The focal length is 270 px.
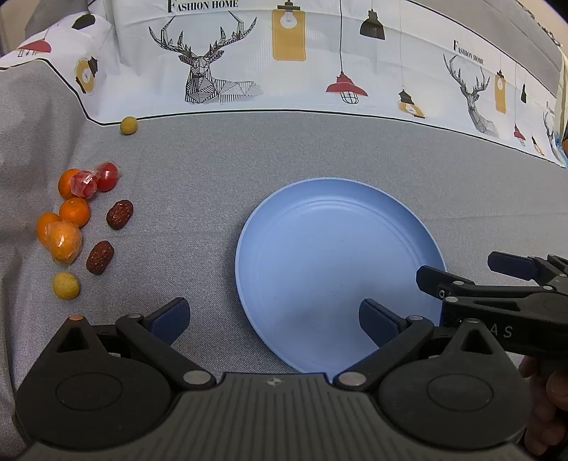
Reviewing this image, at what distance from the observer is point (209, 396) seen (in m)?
0.053

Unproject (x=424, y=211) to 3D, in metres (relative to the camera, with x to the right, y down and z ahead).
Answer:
(0.182, -0.031, 0.288)

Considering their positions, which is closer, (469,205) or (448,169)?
(469,205)

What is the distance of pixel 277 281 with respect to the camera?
21.9 centimetres

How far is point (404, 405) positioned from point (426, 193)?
32.5 centimetres

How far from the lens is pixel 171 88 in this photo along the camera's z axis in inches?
14.16

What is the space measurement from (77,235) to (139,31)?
381 millimetres

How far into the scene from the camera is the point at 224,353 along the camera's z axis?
0.613 feet

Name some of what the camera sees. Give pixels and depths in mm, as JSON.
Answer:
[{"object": "empty blue plate", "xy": [337, 270], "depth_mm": 232}]

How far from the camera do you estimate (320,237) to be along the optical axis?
247mm

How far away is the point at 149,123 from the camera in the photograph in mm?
320

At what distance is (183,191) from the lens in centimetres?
26.5

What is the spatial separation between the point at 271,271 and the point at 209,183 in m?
0.122

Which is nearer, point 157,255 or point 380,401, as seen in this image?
point 380,401

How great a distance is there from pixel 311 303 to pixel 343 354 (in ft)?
0.168

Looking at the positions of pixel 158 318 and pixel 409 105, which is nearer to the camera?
pixel 158 318

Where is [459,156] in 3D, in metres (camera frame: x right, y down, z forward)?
(0.324, -0.144, 0.370)

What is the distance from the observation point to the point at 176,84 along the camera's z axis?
362 millimetres
